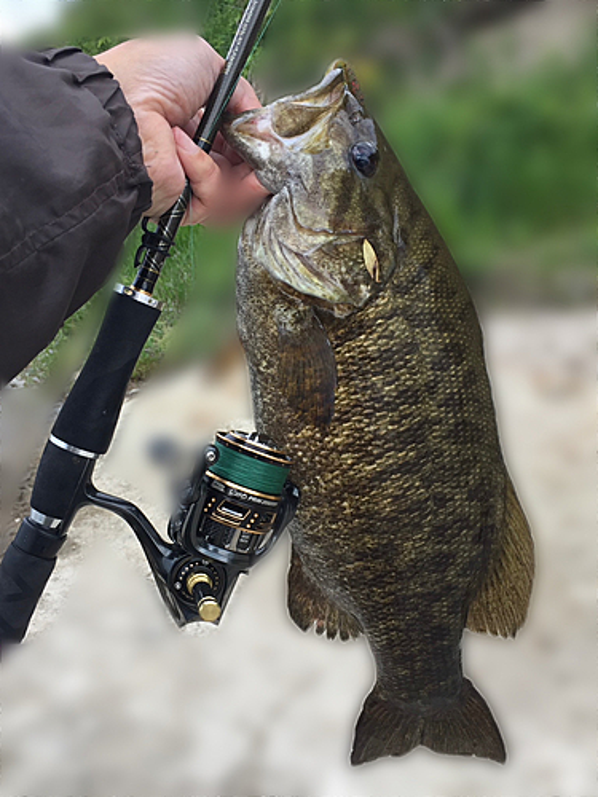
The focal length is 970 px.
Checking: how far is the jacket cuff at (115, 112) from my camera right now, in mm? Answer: 555 mm, roughly.
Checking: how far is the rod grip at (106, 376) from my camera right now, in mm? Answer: 611 mm, roughly.
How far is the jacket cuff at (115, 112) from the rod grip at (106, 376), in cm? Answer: It's about 16.1 cm.
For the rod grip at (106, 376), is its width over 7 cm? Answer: No
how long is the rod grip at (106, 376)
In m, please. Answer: 0.100 m end to end.
